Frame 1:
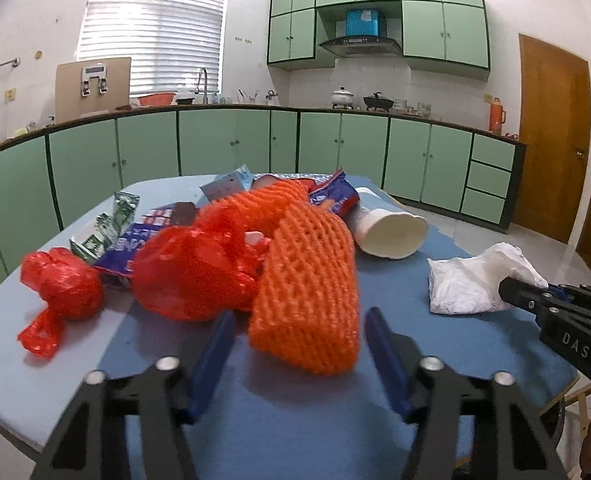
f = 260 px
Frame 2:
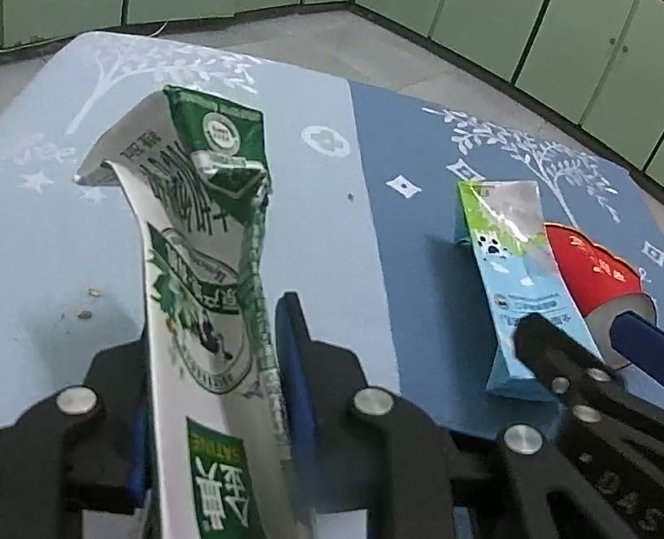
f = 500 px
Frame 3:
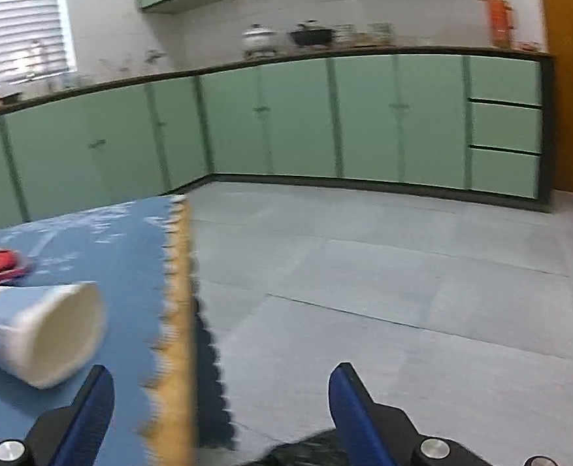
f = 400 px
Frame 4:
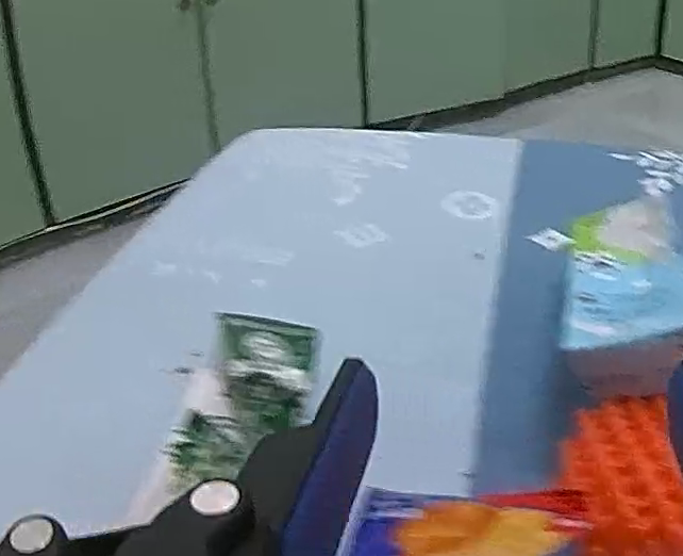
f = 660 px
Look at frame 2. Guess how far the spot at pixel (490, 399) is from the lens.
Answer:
Around 0.21m.
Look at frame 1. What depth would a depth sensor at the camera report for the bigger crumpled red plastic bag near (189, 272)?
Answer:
Around 0.13m.
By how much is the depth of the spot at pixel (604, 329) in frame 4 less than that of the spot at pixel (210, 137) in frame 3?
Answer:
2.47m.
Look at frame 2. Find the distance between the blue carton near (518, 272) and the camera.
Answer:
Around 0.23m.
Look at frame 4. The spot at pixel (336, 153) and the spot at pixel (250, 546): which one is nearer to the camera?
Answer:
The spot at pixel (250, 546).
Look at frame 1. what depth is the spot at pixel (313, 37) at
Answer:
Around 2.20m.
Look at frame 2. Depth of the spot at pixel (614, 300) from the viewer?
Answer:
Around 0.22m.
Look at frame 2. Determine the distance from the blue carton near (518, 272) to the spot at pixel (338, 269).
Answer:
Around 0.09m.
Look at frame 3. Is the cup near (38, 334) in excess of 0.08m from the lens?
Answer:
Yes.
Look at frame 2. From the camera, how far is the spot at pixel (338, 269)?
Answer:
Around 0.24m.
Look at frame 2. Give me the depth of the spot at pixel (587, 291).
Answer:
Around 0.23m.
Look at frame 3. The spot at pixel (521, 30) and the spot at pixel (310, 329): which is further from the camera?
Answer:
The spot at pixel (521, 30).
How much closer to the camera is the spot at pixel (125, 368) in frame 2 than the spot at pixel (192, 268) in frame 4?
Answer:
0.28m.
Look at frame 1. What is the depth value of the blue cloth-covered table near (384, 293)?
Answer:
Around 0.19m.
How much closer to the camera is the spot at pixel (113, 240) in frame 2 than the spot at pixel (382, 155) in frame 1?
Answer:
2.00m.
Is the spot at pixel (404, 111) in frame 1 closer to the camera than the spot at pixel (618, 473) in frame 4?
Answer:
No.
